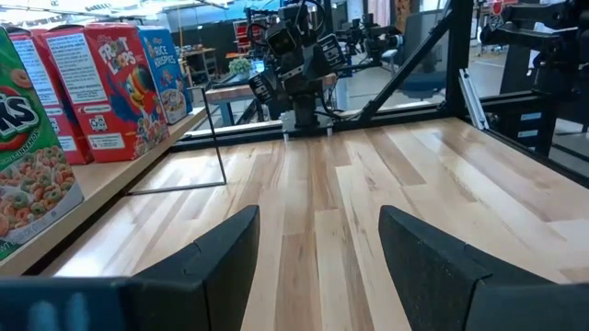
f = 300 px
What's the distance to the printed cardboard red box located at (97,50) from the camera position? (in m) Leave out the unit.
0.251
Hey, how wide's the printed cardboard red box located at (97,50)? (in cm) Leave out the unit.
8.1
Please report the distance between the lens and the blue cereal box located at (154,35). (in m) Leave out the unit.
0.384
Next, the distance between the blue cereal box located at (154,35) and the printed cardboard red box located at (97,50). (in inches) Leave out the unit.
5.9
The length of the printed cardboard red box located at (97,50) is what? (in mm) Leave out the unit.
119
